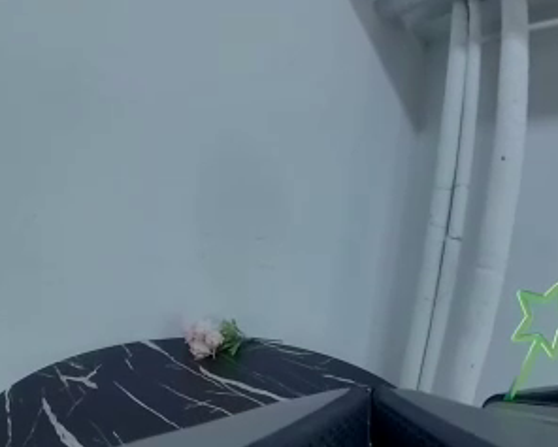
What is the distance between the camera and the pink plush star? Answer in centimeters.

This photo doesn't show any pink plush star.

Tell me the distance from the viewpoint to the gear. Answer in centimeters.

There isn't a gear in this view.

